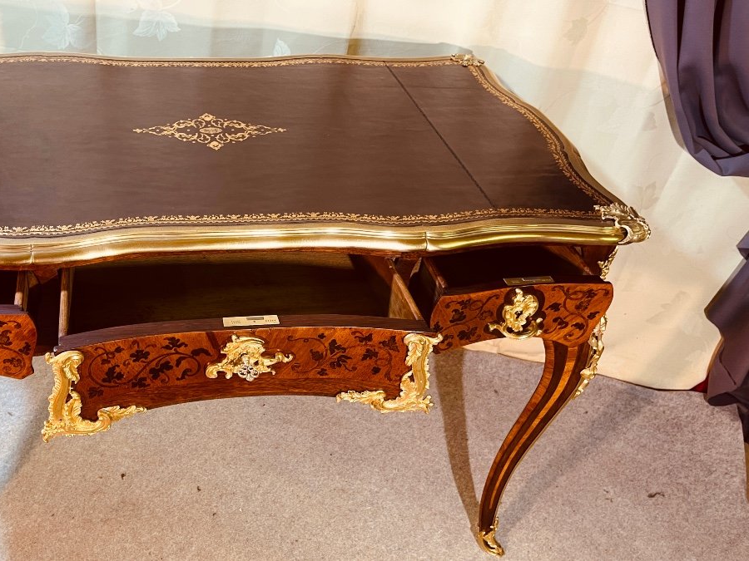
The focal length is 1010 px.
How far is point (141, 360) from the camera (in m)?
1.347
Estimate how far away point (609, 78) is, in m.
1.905
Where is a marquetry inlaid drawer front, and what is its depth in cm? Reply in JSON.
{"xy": [235, 371], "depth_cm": 138.7}
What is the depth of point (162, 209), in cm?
139.3
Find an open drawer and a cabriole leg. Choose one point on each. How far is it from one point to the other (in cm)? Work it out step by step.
Open drawer: pixel (233, 334), depth ≈ 134.5 cm
Cabriole leg: pixel (531, 430), depth ≈ 168.7 cm
Offset in the image plane ≈ 52.5 cm
Depth offset = 168.7 - 134.5 = 34.2 cm
Straight-line distance = sqrt(offset in the image plane^2 + depth offset^2) = sqrt(52.5^2 + 34.2^2) = 62.7 cm
